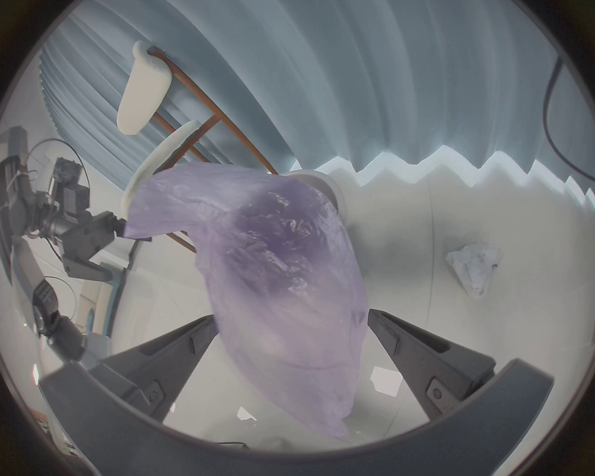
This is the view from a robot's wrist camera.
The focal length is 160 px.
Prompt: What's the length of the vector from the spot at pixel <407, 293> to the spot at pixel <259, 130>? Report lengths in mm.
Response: about 693 mm

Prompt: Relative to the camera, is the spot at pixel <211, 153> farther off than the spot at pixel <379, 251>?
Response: yep

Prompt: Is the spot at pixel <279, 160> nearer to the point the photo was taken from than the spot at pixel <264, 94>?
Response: nope

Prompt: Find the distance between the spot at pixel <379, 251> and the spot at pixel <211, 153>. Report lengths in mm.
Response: about 842 mm

